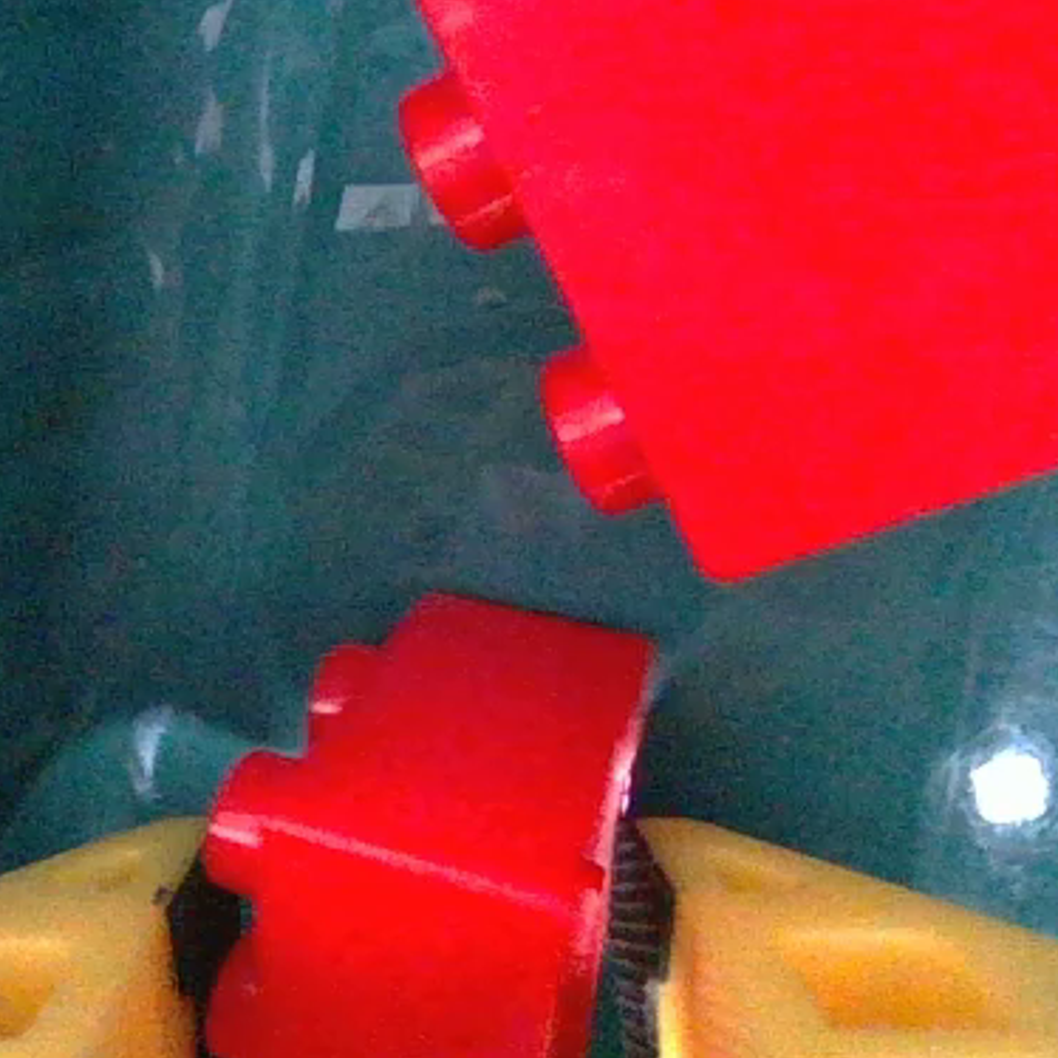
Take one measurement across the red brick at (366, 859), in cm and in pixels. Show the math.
True size ≈ 2.5 cm
Edges: (209, 833), (610, 901)
Size in pixels = √((610 - 209)² + (901 - 833)²) = 407 px
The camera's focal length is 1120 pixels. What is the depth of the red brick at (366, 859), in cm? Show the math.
Distance from the camera = focal length · true size / size in pixels = 1120 · 2.5 / 407 = 6.9 cm
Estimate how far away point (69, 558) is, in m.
0.092
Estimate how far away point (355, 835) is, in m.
0.069
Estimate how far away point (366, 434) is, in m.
0.092
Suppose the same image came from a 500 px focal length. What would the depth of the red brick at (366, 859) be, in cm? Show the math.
Distance from the camera = focal length · true size / size in pixels = 500 · 2.5 / 407 = 3.1 cm
